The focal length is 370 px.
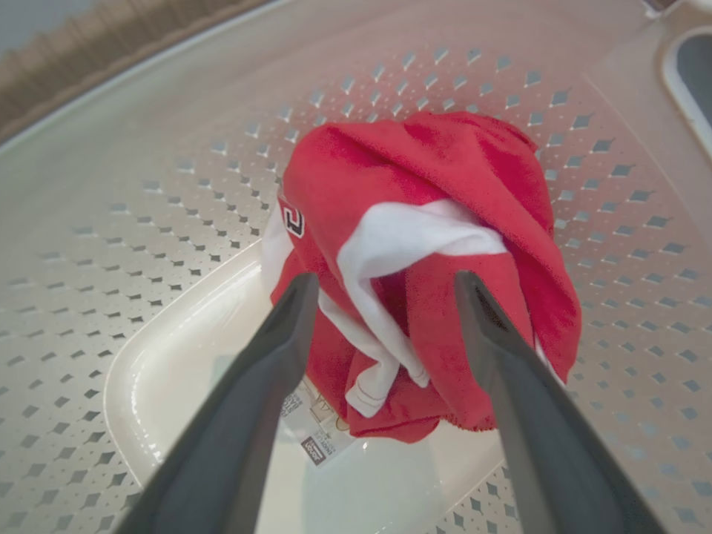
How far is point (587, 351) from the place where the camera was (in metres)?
0.180

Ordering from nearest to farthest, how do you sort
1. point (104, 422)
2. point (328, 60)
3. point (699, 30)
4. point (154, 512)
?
point (154, 512) → point (699, 30) → point (328, 60) → point (104, 422)

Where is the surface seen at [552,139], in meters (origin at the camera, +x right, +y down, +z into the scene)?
(0.080, -0.052, 0.138)

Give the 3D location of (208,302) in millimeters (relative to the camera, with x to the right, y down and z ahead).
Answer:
(-88, 22, 230)

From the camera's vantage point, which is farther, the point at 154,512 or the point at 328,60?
the point at 328,60

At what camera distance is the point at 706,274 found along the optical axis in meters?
0.114

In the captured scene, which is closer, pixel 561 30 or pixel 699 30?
pixel 699 30

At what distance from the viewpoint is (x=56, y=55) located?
0.088 meters

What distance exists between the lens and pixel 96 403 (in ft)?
0.677

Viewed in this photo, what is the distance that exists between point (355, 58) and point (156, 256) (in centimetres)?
13.2

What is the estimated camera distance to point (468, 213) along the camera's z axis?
11.5 cm

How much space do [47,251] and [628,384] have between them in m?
0.245

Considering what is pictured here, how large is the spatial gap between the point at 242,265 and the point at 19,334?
0.102 meters

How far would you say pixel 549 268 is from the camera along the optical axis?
0.114 metres

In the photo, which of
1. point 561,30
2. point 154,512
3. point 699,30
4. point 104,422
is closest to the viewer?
point 154,512

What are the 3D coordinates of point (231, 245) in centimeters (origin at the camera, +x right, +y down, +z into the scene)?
(-6.9, -1.2, 21.4)

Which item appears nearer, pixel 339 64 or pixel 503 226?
pixel 503 226

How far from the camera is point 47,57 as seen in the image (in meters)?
0.087

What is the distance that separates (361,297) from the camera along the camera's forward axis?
0.119 meters

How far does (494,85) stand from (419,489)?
0.219m

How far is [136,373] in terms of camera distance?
0.224 m

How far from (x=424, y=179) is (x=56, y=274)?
14.5cm
